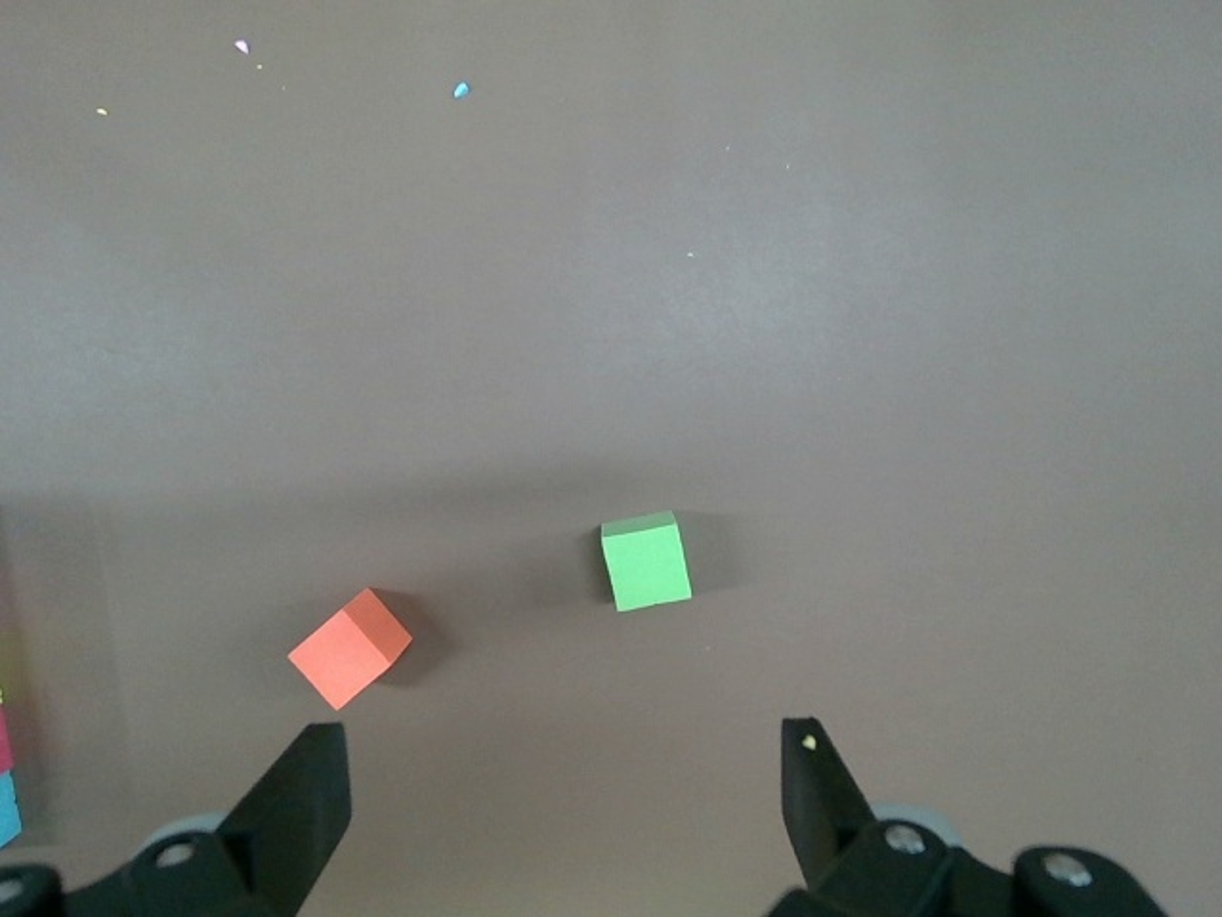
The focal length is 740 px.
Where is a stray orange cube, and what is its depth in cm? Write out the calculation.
Position in the image: (350, 648)
Edges: (311, 685), (393, 614)
Size in pixels = √((393 − 311)² + (685 − 614)²) = 108 px
Physical size ≈ 8.3 cm
Distance from the camera = focal length × physical size ÷ size in pixels = 740 × 8.3 ÷ 108 = 56.9 cm
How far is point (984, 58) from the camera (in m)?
0.568
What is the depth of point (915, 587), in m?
0.621
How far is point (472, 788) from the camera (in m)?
0.652
